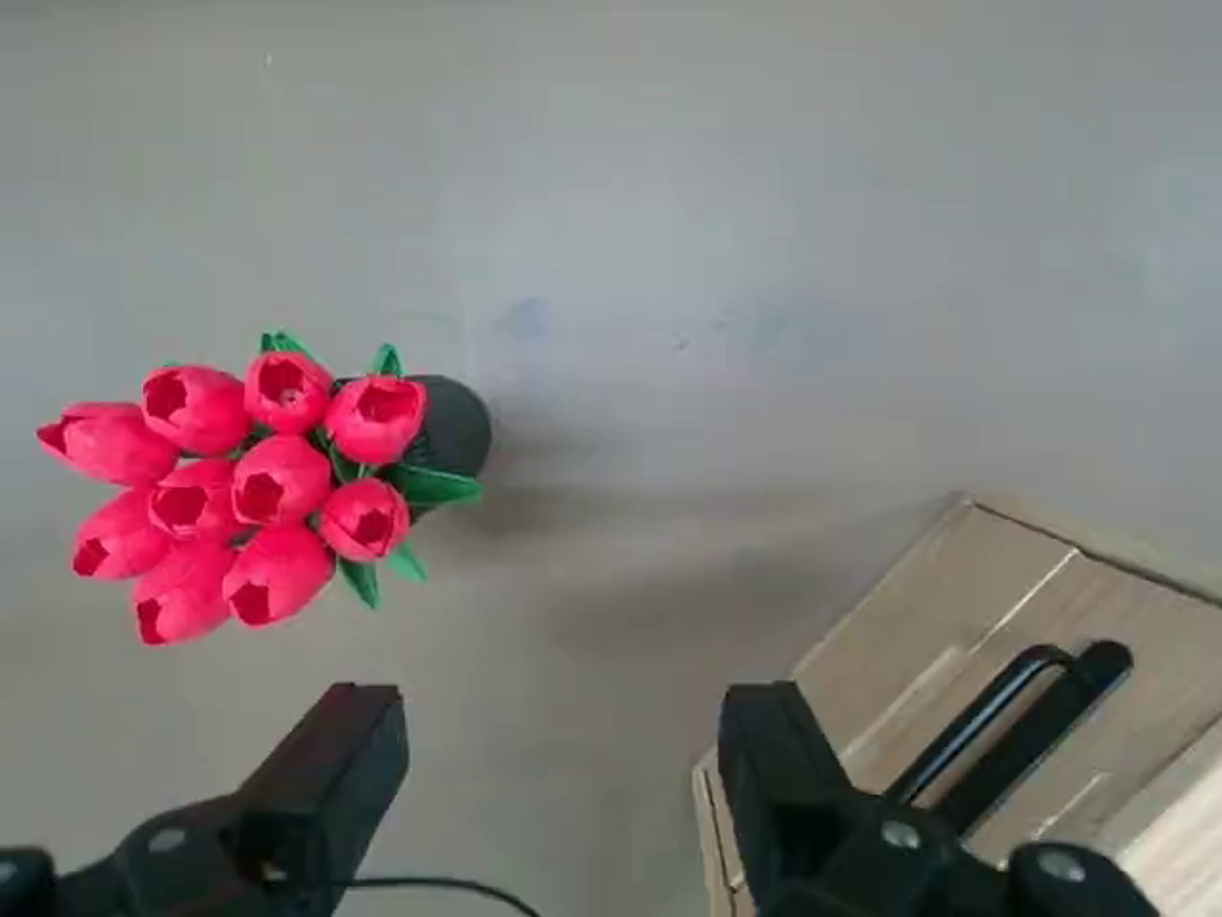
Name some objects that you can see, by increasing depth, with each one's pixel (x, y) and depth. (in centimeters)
1. red tulip bouquet: [241, 499]; 25.7 cm
2. wooden box: [1138, 780]; 30.6 cm
3. black vase: [455, 436]; 47.5 cm

